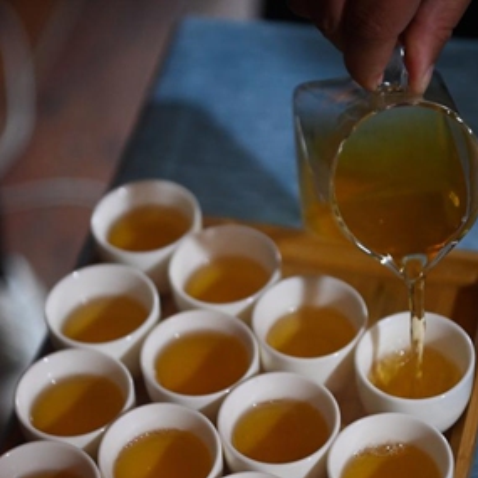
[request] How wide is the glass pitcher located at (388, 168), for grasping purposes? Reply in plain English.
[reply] The true width of the glass pitcher located at (388, 168) is 0.093m.
